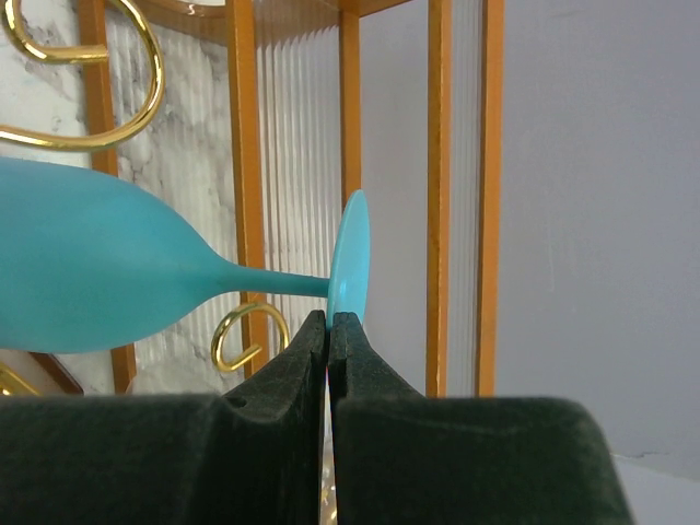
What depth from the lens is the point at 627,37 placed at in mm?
350

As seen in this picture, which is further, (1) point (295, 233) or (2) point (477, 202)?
(1) point (295, 233)

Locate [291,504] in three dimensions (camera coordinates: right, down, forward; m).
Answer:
(-0.009, 0.034, 0.060)

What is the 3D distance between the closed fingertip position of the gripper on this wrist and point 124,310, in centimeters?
7.5

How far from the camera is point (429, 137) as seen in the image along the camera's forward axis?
258mm

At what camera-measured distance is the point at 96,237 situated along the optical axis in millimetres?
148

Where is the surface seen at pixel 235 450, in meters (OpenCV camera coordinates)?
(-0.009, 0.015, 0.035)

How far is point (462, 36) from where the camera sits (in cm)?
31.7

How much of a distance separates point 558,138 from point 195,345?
16.94 inches

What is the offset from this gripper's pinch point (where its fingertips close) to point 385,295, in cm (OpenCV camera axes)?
(5.8, 3.0, 51.3)

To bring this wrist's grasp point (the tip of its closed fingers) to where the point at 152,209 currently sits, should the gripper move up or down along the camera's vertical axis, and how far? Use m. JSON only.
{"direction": "up", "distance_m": 0.039}

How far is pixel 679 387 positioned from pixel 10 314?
0.599 meters

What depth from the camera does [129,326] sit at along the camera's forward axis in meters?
0.158

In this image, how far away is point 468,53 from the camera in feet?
1.048

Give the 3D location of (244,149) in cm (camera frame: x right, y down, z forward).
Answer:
(-7.7, -8.2, 30.7)

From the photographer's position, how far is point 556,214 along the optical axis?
1.498 ft

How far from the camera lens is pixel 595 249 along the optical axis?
45.2cm

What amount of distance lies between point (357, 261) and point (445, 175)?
12.6 centimetres

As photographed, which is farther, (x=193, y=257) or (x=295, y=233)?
(x=295, y=233)

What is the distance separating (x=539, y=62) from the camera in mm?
394

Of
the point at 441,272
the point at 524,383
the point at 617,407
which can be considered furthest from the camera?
the point at 524,383

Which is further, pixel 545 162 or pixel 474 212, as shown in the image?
pixel 545 162

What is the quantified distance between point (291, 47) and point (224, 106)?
0.100 m

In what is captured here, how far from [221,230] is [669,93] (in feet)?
1.454

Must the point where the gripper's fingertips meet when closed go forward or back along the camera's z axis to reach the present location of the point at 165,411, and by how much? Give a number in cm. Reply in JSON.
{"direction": "back", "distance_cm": 11.6}

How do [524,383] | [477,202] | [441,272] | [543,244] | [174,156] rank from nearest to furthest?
[441,272]
[477,202]
[174,156]
[543,244]
[524,383]

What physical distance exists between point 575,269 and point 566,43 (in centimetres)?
23.2
